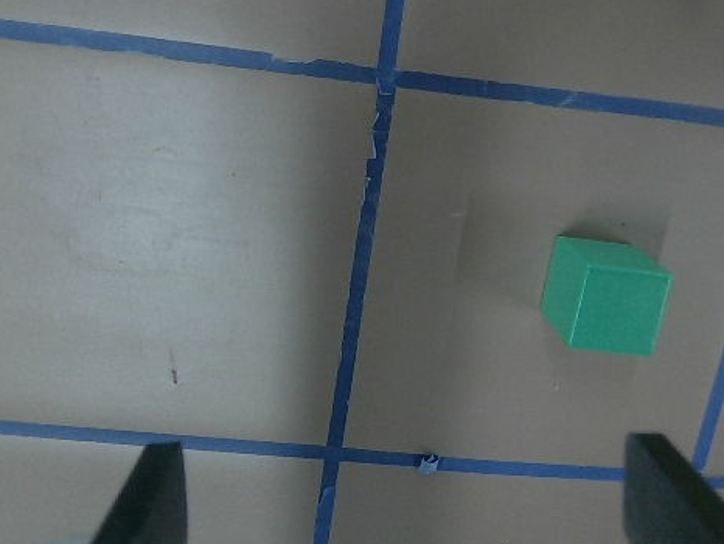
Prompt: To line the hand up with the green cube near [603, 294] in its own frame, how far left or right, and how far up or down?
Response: Shift 12.5 centimeters right and 2.1 centimeters down.

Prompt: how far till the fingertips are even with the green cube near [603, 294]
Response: The green cube near [603, 294] is 22.4 centimeters ahead.

